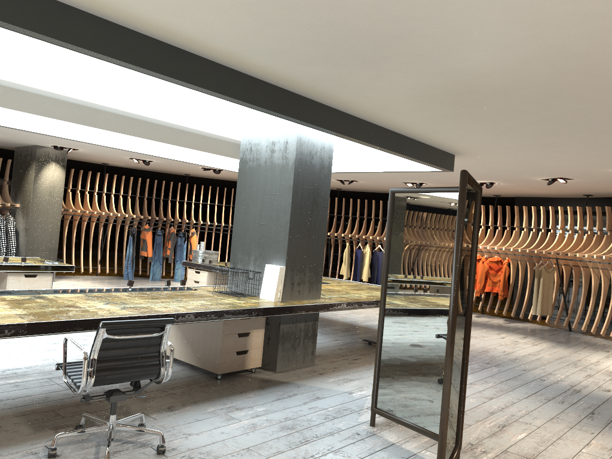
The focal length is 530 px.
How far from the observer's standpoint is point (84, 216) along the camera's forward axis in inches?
477

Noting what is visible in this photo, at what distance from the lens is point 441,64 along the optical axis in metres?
3.83

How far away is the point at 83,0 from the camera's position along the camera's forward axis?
129 inches

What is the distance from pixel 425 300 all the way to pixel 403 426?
1129 mm

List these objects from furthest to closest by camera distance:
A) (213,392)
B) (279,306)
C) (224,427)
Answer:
(279,306) > (213,392) > (224,427)

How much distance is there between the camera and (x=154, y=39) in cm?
383

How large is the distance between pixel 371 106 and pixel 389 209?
1436 mm

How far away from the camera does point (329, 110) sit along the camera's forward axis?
5376mm

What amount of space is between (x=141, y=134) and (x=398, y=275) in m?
4.37

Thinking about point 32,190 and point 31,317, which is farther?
point 32,190

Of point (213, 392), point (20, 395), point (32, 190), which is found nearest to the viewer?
point (20, 395)

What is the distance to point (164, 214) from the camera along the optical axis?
30.1 metres

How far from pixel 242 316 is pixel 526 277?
374 inches

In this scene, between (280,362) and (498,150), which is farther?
(498,150)

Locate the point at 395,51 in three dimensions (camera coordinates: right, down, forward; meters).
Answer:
(0.62, -1.17, 3.66)

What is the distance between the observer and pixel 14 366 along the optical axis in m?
4.94

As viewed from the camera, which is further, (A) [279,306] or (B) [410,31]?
(A) [279,306]

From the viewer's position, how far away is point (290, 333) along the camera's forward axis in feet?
18.6

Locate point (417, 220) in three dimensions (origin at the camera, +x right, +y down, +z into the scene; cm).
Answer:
(84, 0, 401)

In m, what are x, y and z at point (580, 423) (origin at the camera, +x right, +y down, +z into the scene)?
(2.45, 1.81, 4.73)

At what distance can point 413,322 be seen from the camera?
13.0 feet

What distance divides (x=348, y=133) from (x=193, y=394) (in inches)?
119

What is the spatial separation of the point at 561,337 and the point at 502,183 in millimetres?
3034
